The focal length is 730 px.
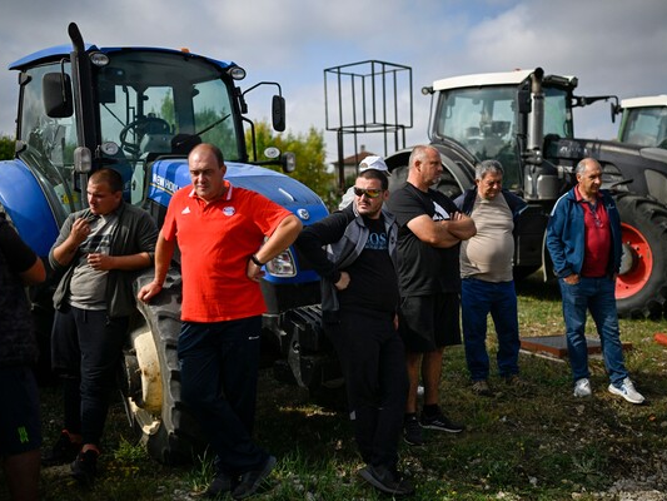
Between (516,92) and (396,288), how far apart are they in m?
5.92

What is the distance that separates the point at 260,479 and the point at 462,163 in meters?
6.35

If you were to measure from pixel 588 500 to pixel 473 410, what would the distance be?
1380mm

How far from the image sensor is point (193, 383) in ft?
11.5

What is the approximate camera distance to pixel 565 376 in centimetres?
575

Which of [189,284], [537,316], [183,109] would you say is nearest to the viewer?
[189,284]

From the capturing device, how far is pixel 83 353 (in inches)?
152

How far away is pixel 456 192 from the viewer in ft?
30.0

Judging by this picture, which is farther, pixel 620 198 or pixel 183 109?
pixel 620 198

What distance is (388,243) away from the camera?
3.94 meters

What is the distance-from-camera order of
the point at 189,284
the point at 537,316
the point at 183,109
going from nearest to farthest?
1. the point at 189,284
2. the point at 183,109
3. the point at 537,316

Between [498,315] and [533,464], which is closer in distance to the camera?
[533,464]

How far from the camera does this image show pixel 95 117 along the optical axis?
4684 mm

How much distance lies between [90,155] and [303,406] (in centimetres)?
217

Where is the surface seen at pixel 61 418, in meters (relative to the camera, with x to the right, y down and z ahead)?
(-1.79, 1.11, 4.80)

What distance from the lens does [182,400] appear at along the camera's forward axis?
3568mm

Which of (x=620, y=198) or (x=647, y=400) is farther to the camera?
(x=620, y=198)

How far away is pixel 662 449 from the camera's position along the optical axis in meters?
4.41

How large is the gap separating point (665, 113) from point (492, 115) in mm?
3246

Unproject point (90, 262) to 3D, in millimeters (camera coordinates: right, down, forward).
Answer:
(-1266, 62, 3796)

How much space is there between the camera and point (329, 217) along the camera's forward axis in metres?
3.87

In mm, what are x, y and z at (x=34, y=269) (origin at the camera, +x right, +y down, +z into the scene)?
(-1341, 87, 3265)

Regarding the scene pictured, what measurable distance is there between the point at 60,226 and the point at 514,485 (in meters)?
3.32
